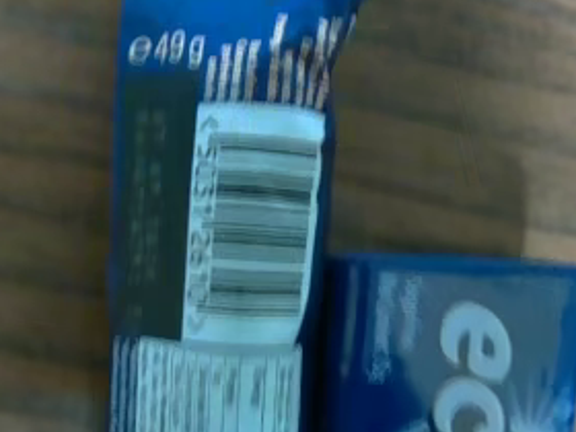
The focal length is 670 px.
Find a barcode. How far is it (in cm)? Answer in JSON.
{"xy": [258, 140], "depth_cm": 8.4}
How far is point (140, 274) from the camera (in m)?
0.09
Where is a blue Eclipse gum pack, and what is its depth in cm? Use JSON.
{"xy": [453, 354], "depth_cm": 9.3}
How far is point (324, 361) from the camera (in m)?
0.10
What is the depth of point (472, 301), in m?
0.09
